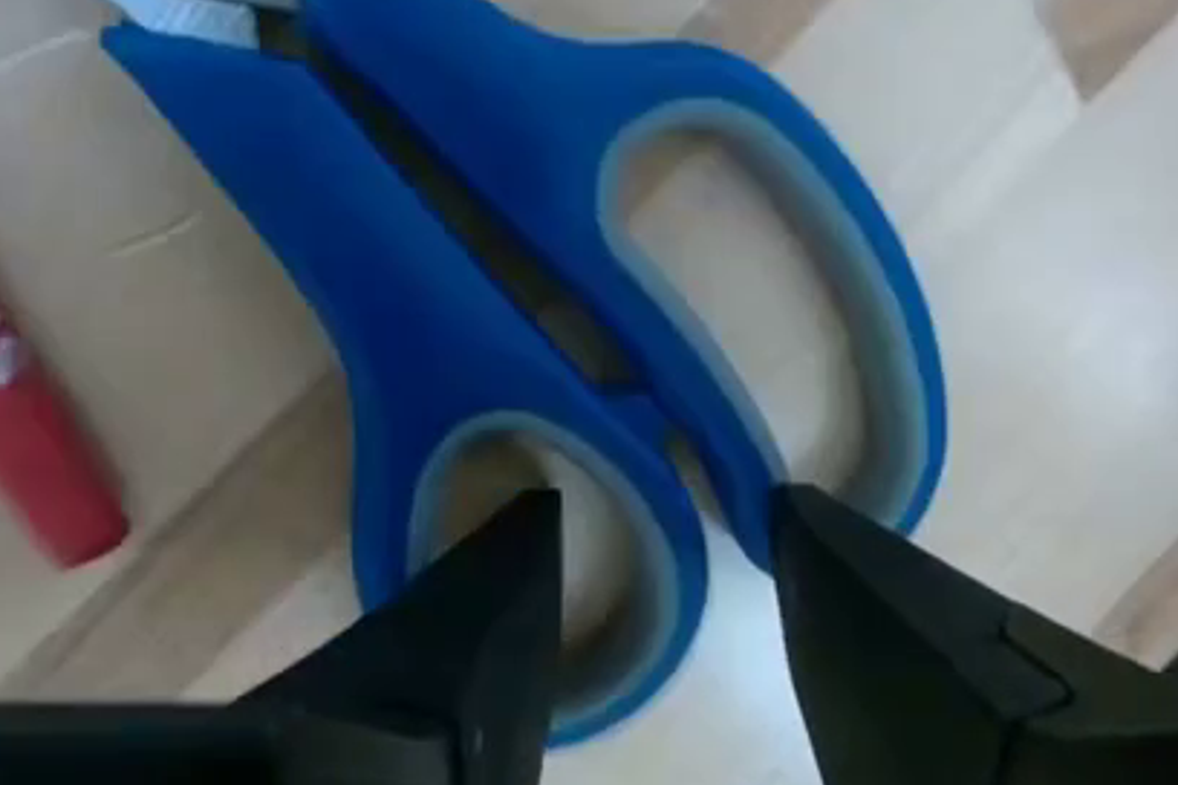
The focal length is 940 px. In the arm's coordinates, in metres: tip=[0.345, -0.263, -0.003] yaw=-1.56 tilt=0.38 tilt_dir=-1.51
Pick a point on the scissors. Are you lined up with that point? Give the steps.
Scissors: at (440, 318)
Going straight down, the gripper lands at: (675, 532)
Gap right in the image ≈ -0.028 m
Gap up in the image ≈ 0.030 m
Image right, in the arm's axes = (cos(yaw), sin(yaw)) = (cos(-1.56), sin(-1.56)) = (0.011, -1.000)
Image up, in the arm's axes = (-sin(yaw), cos(yaw)) = (1.000, 0.011)
Move = gap right × image right + gap up × image up = -0.028 × (0.011, -1.000) + 0.030 × (1.000, 0.011) = (0.030, 0.028) m
Target = tip + move = (0.345, -0.263) + (0.030, 0.028) = (0.375, -0.235) m
Length of the move = √(0.030² + 0.028²) = 0.041 m
Lined up (within 0.02 m)? 0.041 ≥ 0.02, so no
